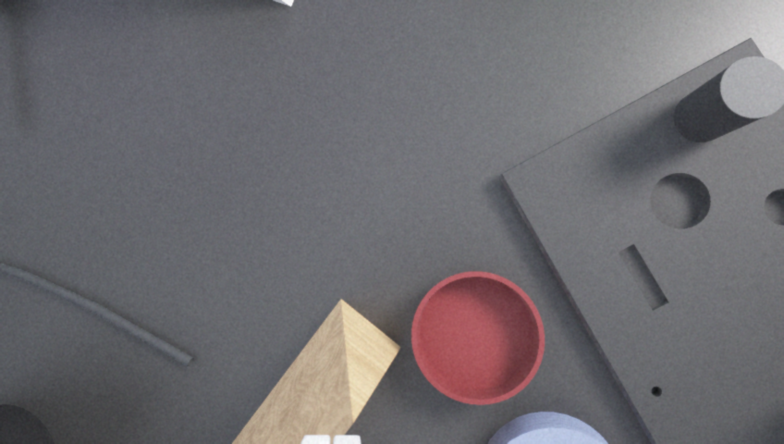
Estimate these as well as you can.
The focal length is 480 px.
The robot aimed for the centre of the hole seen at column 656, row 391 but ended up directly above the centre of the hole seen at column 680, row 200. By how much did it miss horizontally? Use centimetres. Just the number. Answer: 8
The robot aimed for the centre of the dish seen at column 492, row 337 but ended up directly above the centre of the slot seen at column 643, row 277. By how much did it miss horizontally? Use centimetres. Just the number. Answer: 7
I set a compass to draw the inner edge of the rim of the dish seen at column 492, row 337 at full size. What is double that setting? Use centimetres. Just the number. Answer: 5
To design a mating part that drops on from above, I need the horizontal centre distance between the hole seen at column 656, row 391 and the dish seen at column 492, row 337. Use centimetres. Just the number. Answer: 7
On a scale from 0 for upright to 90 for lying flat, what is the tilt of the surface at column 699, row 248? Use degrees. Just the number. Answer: 90
